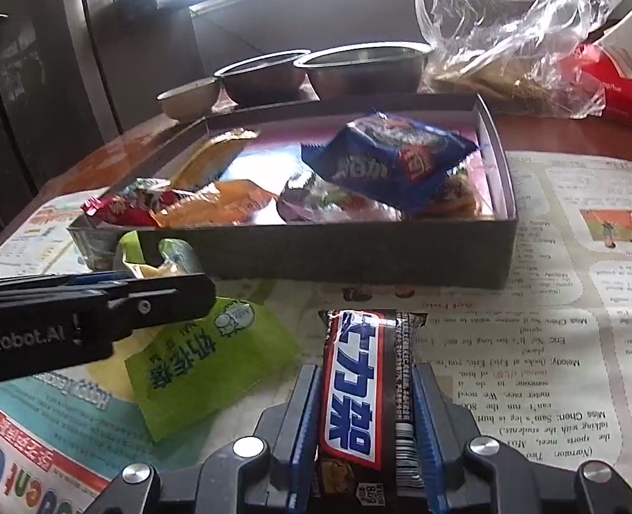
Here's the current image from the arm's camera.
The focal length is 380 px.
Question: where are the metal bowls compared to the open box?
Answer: behind the box

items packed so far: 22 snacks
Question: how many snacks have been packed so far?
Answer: 22 snacks

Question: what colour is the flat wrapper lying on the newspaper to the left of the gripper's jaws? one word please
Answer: green

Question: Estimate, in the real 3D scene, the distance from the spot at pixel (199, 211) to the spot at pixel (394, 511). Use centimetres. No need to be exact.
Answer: ~18 centimetres

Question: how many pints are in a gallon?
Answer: 8 pints

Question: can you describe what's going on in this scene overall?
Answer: a robot gripper is around a wrapped bar on a table covered with printed paper. behind it is an open box holding several colourful snack packets, with a green wrapper lying in front of the box. there are bowls and a clear plastic bag further back.

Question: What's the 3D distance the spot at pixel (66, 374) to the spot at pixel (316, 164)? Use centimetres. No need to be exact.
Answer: ~19 centimetres

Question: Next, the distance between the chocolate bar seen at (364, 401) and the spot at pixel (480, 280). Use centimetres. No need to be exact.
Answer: ~10 centimetres

